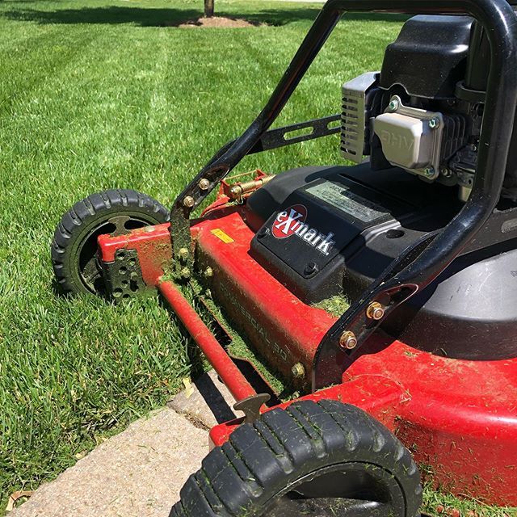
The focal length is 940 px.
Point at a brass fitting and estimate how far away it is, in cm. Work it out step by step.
Position in the image: (248, 187)
Opposite edges: (229, 195), (274, 175)
Size in the image = sqrt((274 - 229)**2 + (195 - 175)**2) = 49 px
Actual size ~ 9.1 cm
Depth = focal length * actual size / size in the image = 940 * 9.1 / 49 = 174.6 cm
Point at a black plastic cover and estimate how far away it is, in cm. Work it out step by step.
Position in the image: (428, 56)
Opposite edges: (386, 89), (472, 18)
Size in the image = sqrt((472 - 386)**2 + (89 - 18)**2) = 112 px
Actual size ~ 15.9 cm
Depth = focal length * actual size / size in the image = 940 * 15.9 / 112 = 133.4 cm
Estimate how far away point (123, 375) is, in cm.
155.8
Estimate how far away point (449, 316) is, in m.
1.308
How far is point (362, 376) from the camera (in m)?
1.277
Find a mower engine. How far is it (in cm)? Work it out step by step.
Position in the image: (418, 105)
Opposite edges: (405, 170), (438, 16)
Size in the image = sqrt((438 - 405)**2 + (170 - 16)**2) = 157 px
Actual size ~ 22.5 cm
Depth = focal length * actual size / size in the image = 940 * 22.5 / 157 = 134.7 cm
